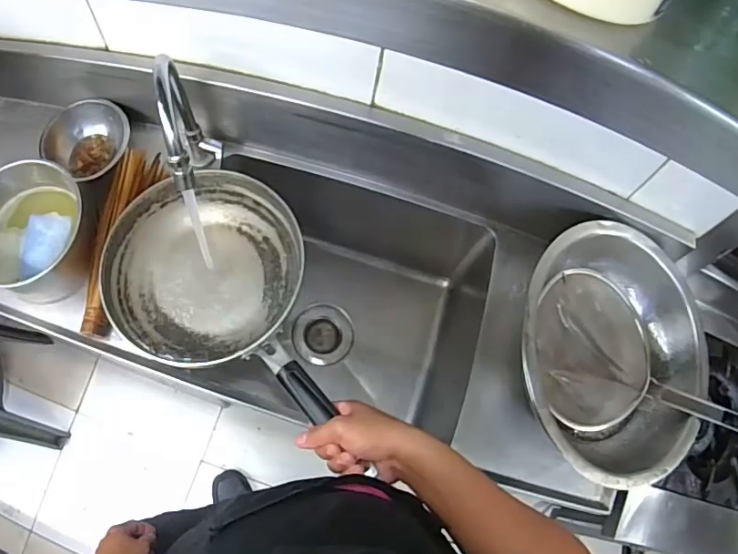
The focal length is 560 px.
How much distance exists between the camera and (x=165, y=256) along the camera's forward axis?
0.761 m

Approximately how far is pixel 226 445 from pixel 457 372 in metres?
0.758

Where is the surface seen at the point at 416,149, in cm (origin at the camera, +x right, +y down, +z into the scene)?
(7.5, -17.8, 79.1)

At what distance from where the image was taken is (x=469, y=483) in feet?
1.730

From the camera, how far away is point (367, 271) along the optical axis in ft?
3.620

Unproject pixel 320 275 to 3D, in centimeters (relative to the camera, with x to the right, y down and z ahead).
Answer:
(-9.6, -0.2, 111.0)

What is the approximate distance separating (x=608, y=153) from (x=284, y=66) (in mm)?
475

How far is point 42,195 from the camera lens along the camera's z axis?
2.488 ft

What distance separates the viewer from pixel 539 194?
0.792 meters

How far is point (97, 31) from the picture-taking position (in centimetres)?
69.3

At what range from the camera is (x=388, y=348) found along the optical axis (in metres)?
1.053

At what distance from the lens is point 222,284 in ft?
2.504

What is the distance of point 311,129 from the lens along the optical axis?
31.80 inches

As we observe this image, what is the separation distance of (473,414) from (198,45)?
0.655m

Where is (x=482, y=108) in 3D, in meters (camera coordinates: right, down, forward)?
(0.167, -0.224, 0.738)
